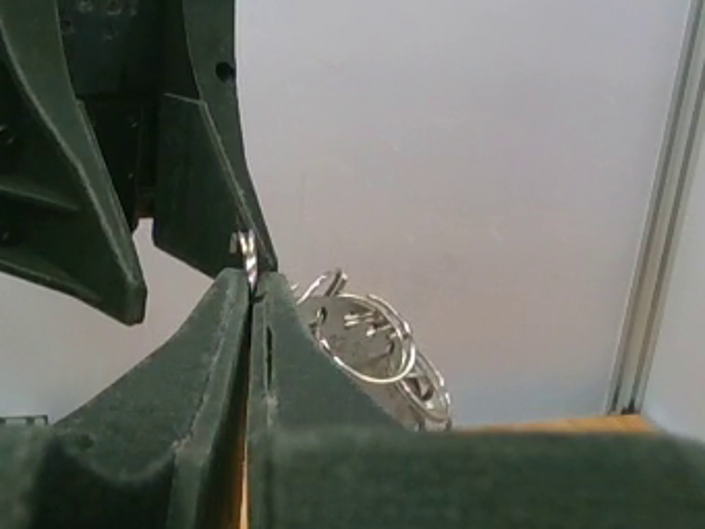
* **the surface at (x=258, y=409)/the surface at (x=679, y=54) closer to camera:** The surface at (x=258, y=409)
* **depth of the surface at (x=656, y=7):** 924 millimetres
* **deeper object, the surface at (x=685, y=312) vs the surface at (x=63, y=169):** The surface at (x=685, y=312)
* **camera depth of the surface at (x=598, y=162):** 973 millimetres
* **the surface at (x=691, y=218) depth (from camera):** 990 millimetres
* **real distance the surface at (x=258, y=409) to the surface at (x=63, y=169):** 154 millimetres
